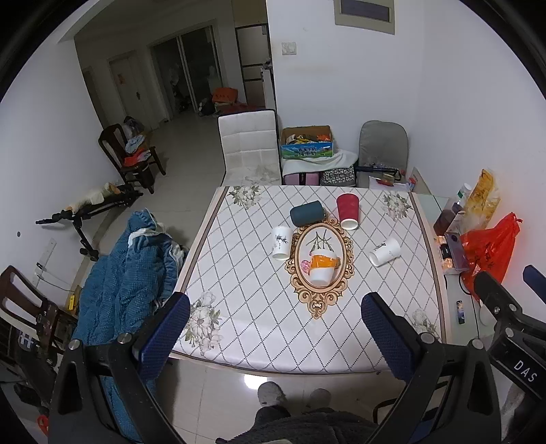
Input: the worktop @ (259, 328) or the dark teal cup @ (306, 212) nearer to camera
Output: the worktop
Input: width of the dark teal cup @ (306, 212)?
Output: around 0.074 metres
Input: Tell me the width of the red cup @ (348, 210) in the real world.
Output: around 0.076 metres
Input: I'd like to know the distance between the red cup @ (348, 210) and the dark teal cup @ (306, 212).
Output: around 0.144 metres
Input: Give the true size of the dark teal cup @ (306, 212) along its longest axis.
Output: around 0.118 metres
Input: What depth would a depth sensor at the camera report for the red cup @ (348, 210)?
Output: around 0.670 metres
